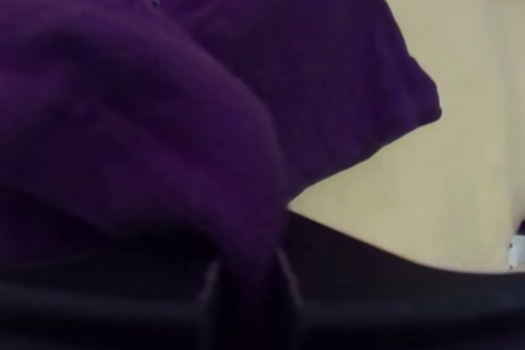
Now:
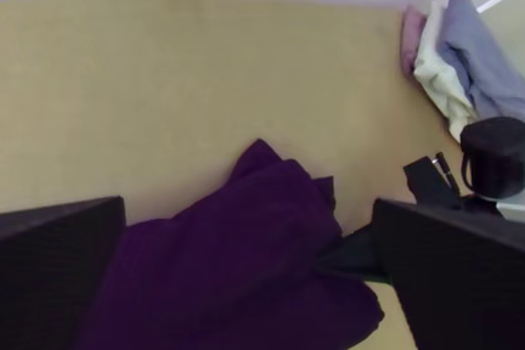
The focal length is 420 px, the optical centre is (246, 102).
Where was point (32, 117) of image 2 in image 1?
out of view
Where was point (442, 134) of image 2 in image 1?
out of view
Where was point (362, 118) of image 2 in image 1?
out of view
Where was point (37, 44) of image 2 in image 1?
out of view
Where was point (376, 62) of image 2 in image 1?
out of view
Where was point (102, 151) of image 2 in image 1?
out of view
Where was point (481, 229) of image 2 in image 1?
on the gripper
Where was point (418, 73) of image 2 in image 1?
out of view
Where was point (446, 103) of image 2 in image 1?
out of view
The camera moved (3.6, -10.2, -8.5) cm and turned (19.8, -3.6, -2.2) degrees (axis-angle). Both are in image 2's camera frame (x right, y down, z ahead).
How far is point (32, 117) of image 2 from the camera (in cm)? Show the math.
Same point in image 1: out of view, so can't triangulate
Depth by eye: about 34.5 cm
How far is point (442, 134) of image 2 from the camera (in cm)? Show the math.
Same point in image 1: out of view, so can't triangulate
Depth by eye: about 60.5 cm
